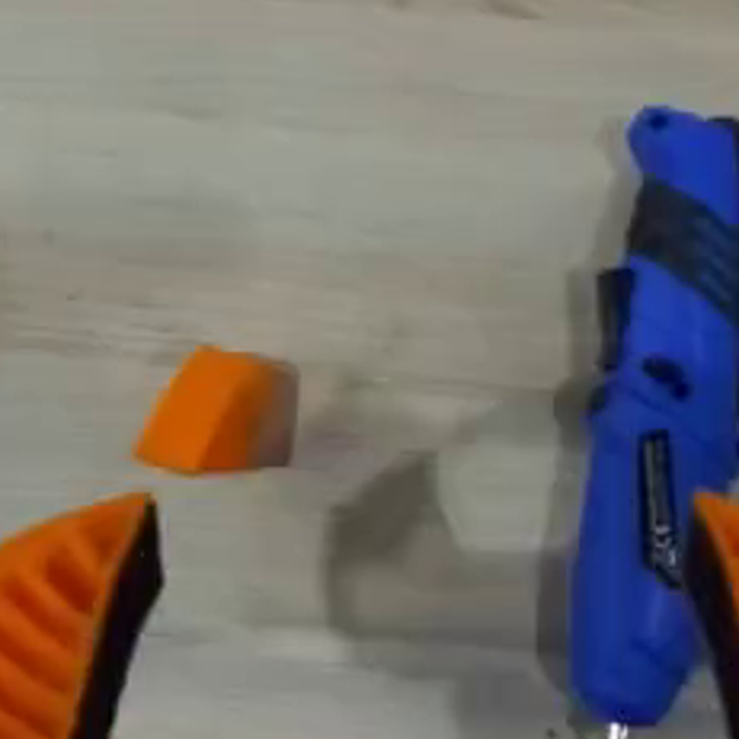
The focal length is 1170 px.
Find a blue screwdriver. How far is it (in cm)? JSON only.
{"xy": [683, 289], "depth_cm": 37.4}
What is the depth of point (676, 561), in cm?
36.8
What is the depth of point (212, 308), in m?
0.421
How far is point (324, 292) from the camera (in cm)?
41.8
